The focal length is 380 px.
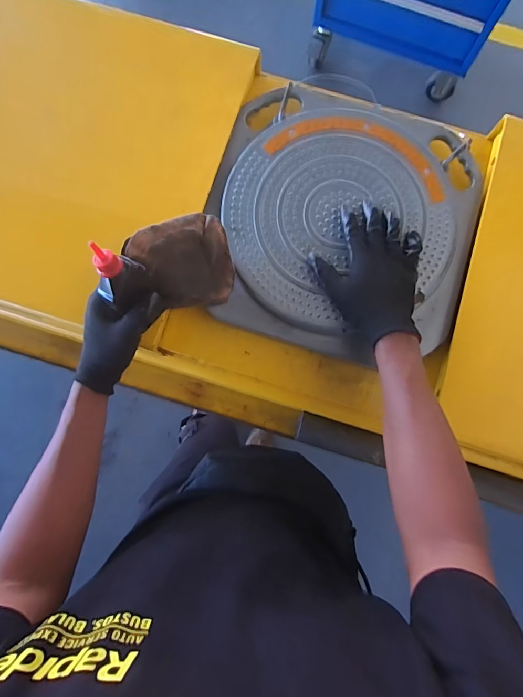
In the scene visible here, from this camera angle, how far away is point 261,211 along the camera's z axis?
21.91 inches

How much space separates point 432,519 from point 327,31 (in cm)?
200.6

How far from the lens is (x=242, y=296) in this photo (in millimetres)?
553

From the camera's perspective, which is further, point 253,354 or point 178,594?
point 253,354

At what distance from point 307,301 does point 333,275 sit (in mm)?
48

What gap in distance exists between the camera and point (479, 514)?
0.387m

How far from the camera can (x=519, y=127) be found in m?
0.575

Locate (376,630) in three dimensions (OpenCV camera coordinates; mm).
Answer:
(88, 216, 292)

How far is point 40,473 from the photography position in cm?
43.4

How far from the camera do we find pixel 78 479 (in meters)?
0.455

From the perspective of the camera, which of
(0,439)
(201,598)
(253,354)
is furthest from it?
(0,439)

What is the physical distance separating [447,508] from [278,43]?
6.894ft

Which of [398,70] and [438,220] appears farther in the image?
[398,70]

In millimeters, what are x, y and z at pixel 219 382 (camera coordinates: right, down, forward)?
(-63, 52, 581)

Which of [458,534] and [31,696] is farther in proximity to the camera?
[458,534]

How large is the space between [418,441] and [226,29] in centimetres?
216.3

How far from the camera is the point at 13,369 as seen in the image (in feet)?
4.825

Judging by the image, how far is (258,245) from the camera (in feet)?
1.802

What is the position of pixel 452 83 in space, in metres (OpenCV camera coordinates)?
(0.853, -1.181, 1.704)

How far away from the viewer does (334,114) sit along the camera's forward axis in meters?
0.584

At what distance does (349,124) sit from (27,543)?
69.0 cm

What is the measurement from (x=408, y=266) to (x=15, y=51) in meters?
0.695

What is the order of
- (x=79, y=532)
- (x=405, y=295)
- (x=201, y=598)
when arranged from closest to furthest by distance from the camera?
(x=201, y=598)
(x=79, y=532)
(x=405, y=295)
